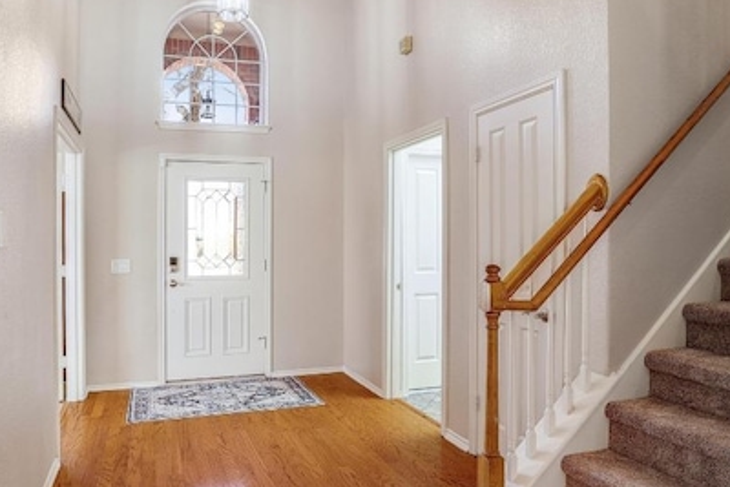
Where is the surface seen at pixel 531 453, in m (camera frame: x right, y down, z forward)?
(0.69, 0.89, 2.33)

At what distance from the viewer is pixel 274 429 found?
354cm

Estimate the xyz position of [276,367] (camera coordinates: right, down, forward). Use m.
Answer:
(-0.84, 1.17, 4.94)

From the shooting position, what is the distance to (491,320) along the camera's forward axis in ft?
7.29

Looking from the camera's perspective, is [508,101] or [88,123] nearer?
[508,101]

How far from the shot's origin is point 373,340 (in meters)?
4.62

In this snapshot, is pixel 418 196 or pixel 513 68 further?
pixel 418 196

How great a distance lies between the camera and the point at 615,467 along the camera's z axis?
2.16 meters

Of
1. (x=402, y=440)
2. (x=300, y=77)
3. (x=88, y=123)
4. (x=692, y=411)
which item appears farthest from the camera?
(x=300, y=77)

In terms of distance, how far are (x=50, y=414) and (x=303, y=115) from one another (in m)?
3.44

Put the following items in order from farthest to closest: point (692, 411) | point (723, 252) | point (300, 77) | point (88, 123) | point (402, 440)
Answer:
point (300, 77), point (88, 123), point (402, 440), point (723, 252), point (692, 411)

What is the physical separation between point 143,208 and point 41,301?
2127 millimetres

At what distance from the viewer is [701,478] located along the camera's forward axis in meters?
1.98

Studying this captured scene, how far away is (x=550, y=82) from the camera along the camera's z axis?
109 inches

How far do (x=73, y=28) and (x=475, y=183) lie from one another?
9.90ft

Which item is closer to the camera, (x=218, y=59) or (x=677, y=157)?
(x=677, y=157)

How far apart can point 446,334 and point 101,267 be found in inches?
113

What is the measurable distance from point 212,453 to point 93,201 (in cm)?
243

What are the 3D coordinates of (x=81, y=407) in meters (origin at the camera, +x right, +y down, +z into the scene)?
(-2.18, 1.26, 3.84)

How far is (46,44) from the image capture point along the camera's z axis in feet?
8.74

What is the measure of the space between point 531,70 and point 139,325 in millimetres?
3533

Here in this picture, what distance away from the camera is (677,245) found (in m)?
2.63

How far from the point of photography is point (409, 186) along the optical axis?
4497mm
